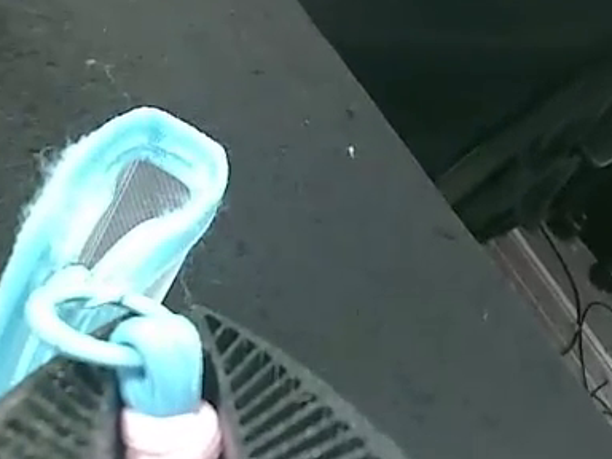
**Question:** Is the gap between the camera and the point at (477,40) smaller than 110 cm?
**Answer:** Yes

**Question:** From the camera's viewpoint, is the point at (211,302) closer in than the point at (321,70)?
**Answer:** Yes

**Question:** How much is the distance from the point at (520,40) to the point at (236,402)? (Unit: cm) No need to be exact. Reply in plain English.
**Answer:** The point at (520,40) and the point at (236,402) sit about 61 cm from each other.

**Question:** Between the point at (236,402) and the point at (520,40), which is nearer the lens? Reply in plain English.
**Answer:** Of the point at (520,40) and the point at (236,402), the one in front from the camera's view is the point at (236,402).

**Question:** Is the point at (302,66) less than 100 cm from the camera?
**Answer:** Yes

**Question:** What's the z-distance of the point at (325,176) from the camera? (Unit: cm) No need to be exact. Reply in plain English.
**Answer:** The point at (325,176) sits 48 cm from the camera.

